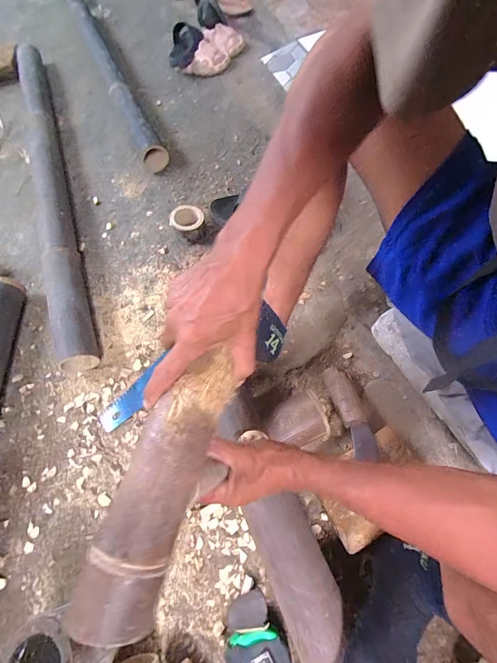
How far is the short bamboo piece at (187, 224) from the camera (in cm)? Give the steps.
Endpoints: (191, 205), (191, 243)
Real size ≈ 9.0 cm
Size in pixels = 243 - 205 = 38 px
Focal length ≈ 330 px
Depth = focal length × real size / size in pixels = 330 × 9.0 / 38 = 78.2 cm
